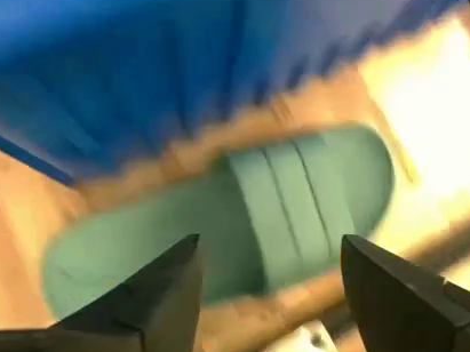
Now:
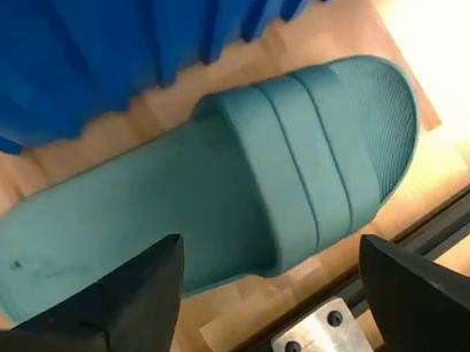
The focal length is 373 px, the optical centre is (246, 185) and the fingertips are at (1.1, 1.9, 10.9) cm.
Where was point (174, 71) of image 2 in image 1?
[197, 126]
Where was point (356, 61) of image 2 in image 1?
[346, 132]
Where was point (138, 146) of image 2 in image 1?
[165, 189]
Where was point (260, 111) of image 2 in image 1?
[259, 168]
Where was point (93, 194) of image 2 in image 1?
[127, 222]
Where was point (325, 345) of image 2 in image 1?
out of view
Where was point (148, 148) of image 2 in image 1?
[172, 191]
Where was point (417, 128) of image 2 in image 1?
[395, 187]
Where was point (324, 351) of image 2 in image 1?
out of view
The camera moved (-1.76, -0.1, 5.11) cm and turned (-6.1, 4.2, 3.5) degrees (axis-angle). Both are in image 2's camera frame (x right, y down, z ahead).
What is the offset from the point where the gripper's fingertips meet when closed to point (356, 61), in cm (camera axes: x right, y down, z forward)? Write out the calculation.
In image 1: (346, 132)
Lens distortion: small
Without the rotation = (346, 132) rotated by (6.1, -4.2, -3.5) degrees = (314, 87)
Disparity in x = 314 − 356 = -42 px
Pixels from centre = 314 − 246 = 68 px
Depth = (focal length × move right − pixels from centre × move ahead) / disparity = (373 × (-1.76) − 68 × 5.11) / (-42) = (-656.48 − 347.48) / (-42) = -1003.96 / (-42) = 23.9 cm
Right of the camera = (x − centre x) × depth / focal length = (356 − 246) × 23.9 / 373 = 7.0 cm
Down from the camera = (y − centre y) × depth / focal length = (61 − 185) × 23.9 / 373 = -7.9 cm
From the fingertips = (right, down, depth) − fingertips = (7.0, -7.9, 23.9) − (1.1, 1.9, 10.9) = (5.9, -9.8, 13.0) cm
Between the fingers? no
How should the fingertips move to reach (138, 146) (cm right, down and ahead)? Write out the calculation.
In image 1: (165, 189)
Lens distortion: small
Without the rotation = (165, 189) rotated by (6.1, -4.2, -3.5) degrees = (135, 155)
Disparity in y = 155 − 146 = 9 px, too small to triangulate
Depth ≈ 21.6 cm
Right of the camera = (x − centre x) × depth / focal length = (138 − 246) × 21.6 / 373 = -6.3 cm
Down from the camera = (y − centre y) × depth / focal length = (146 − 185) × 21.6 / 373 = -2.3 cm
From the fingertips = (right, down, depth) − fingertips = (-6.3, -2.3, 21.6) − (1.1, 1.9, 10.9) = (-7.4, -4.2, 10.7) cm
Between the fingers? no
